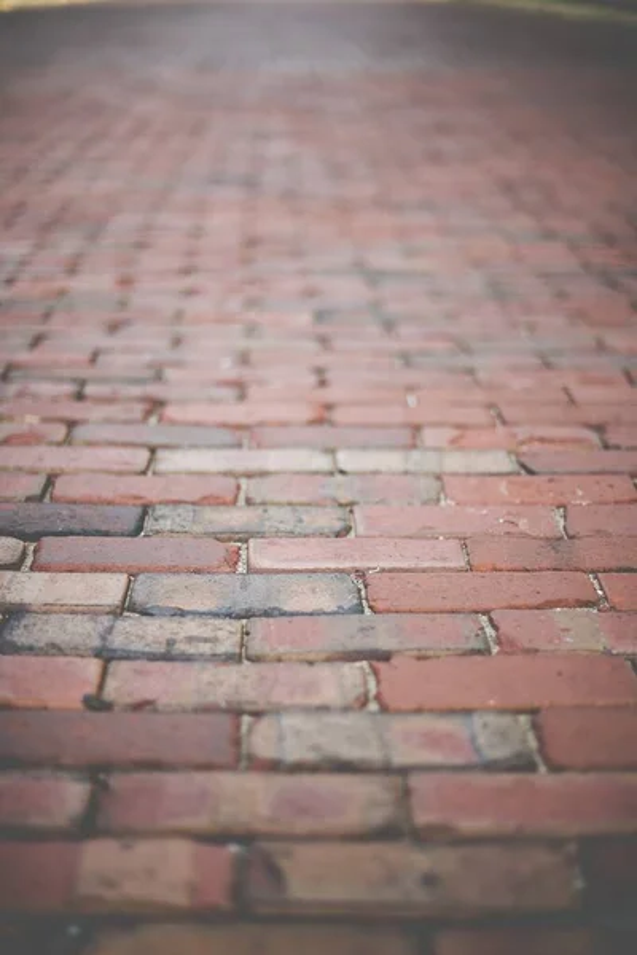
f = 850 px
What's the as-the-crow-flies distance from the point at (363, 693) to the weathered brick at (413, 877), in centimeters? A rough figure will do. 14 centimetres
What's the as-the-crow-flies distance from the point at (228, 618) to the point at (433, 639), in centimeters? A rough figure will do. 16 centimetres
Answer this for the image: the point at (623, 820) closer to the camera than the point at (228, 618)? yes
